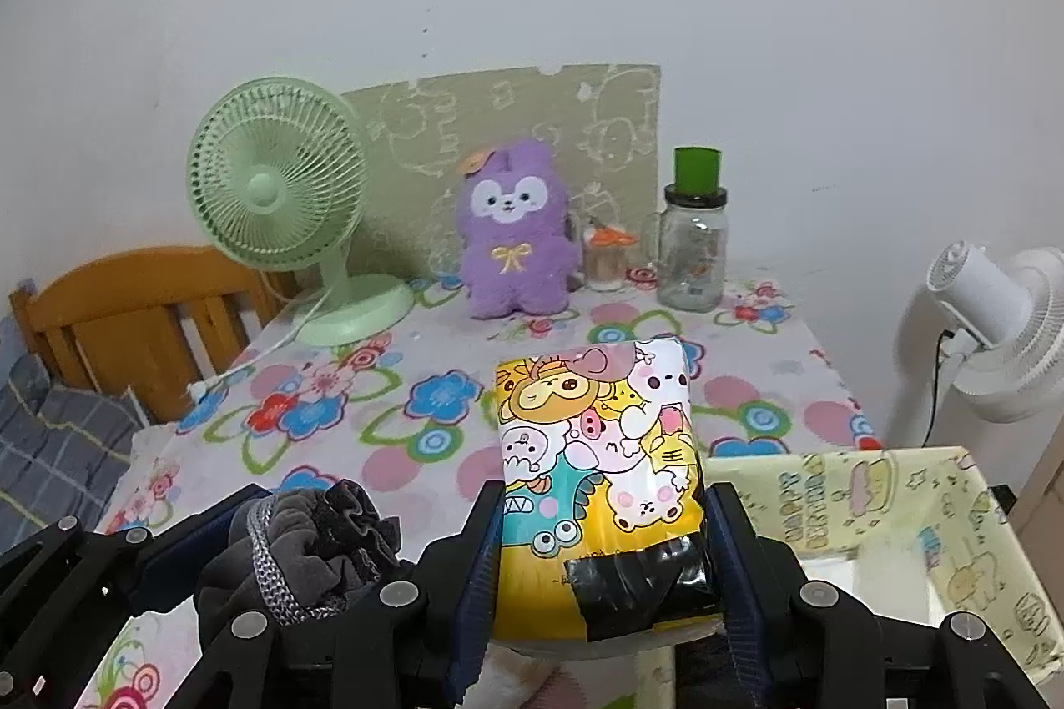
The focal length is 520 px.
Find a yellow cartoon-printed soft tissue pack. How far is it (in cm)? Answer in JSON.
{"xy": [604, 568], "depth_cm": 9.9}
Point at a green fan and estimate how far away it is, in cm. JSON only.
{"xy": [275, 165], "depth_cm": 40.3}
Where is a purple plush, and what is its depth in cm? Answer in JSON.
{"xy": [521, 259], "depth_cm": 57.8}
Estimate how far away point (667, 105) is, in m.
0.61
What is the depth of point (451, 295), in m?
0.66
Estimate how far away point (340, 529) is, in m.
0.11
